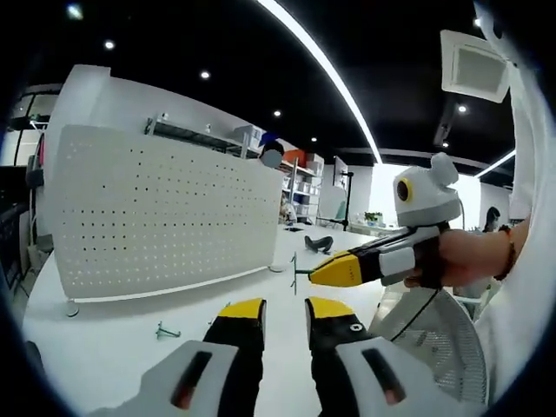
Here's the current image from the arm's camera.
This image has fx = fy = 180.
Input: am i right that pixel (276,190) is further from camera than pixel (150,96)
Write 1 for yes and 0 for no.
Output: 0
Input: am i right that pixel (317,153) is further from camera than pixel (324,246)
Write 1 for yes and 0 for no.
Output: 1
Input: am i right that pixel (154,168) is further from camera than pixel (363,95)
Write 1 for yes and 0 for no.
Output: 0
